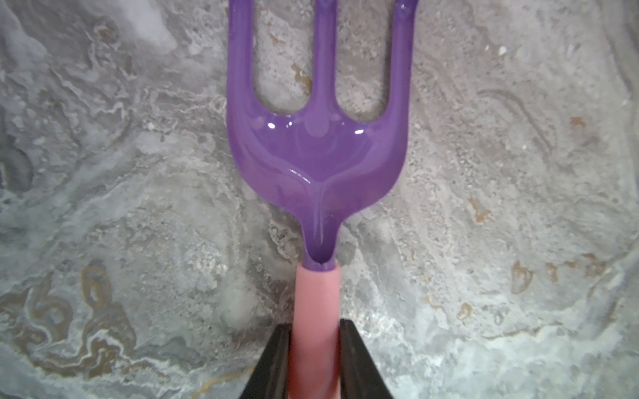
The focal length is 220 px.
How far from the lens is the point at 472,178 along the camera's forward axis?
3.99 inches

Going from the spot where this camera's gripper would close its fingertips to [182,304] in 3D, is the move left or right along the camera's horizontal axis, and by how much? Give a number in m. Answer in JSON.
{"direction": "left", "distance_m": 0.055}

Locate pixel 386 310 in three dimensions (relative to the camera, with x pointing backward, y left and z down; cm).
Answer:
(-10.5, -3.4, 4.7)

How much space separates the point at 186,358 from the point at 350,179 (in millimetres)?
100

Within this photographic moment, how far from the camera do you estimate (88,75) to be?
0.08 m

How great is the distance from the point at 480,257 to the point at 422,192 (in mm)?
44

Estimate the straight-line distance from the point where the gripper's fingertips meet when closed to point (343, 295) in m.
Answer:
0.02

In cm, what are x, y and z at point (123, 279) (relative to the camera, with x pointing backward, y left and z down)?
(-8.9, 7.6, 2.8)

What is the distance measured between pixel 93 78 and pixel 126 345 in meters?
0.10

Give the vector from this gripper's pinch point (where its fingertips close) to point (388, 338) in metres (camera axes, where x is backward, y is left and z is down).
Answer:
(-0.012, -0.036, 0.010)

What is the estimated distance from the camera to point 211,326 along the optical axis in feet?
0.31

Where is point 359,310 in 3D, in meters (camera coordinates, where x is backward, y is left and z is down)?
(-0.103, -0.021, 0.046)

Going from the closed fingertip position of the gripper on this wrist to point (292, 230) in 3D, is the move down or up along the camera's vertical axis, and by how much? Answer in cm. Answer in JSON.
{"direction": "up", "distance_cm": 4.0}

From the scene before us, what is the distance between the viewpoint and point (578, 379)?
4.95 inches

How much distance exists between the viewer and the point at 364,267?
0.10 m

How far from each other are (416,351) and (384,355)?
0.054 ft

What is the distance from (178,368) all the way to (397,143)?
129mm

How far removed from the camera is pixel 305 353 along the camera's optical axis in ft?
0.26

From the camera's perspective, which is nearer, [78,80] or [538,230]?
[78,80]

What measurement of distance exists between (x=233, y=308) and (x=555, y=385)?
0.18m

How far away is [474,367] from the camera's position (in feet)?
0.38

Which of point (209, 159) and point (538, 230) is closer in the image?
point (209, 159)

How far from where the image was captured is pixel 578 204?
0.11 meters

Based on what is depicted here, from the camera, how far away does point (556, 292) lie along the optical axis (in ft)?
0.38

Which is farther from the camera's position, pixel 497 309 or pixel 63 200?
pixel 497 309
